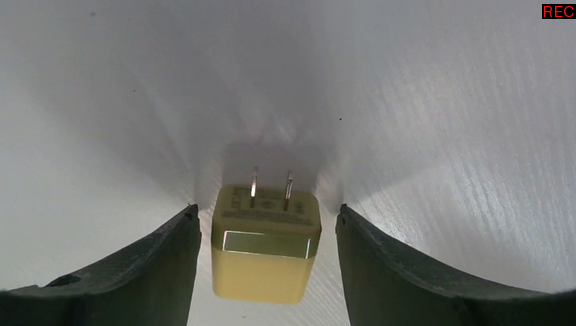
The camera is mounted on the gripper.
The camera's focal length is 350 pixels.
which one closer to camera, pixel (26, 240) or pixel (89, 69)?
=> Pixel (89, 69).
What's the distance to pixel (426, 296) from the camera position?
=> 2.6 inches.
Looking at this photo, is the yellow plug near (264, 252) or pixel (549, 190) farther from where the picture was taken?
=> Pixel (549, 190).
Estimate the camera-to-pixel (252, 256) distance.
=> 5.2 inches.
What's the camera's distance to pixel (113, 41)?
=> 4.6 inches.
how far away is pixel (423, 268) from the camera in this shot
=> 3.3 inches.
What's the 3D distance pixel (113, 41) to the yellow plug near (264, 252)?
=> 3.7 inches.
